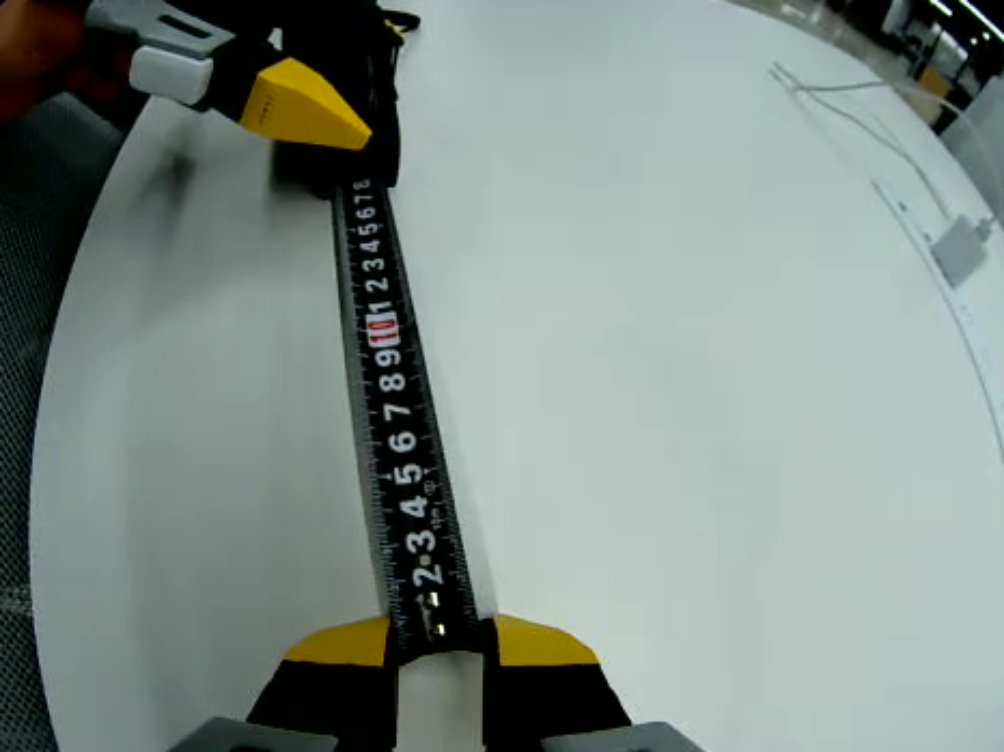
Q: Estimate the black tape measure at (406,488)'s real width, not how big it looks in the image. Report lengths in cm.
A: Maybe 2.3 centimetres.
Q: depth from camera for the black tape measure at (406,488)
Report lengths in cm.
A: Its depth is about 11.9 centimetres.
